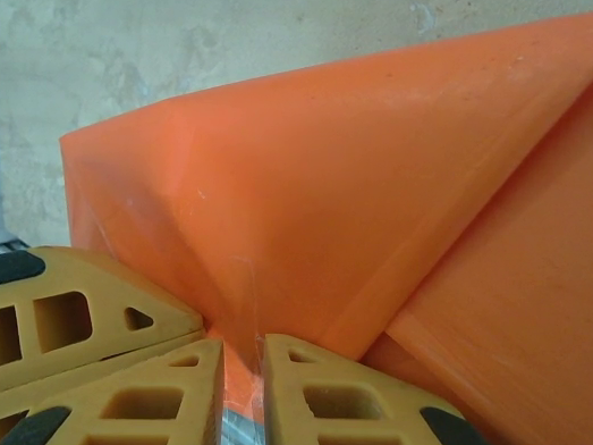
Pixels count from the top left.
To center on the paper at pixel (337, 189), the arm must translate right.
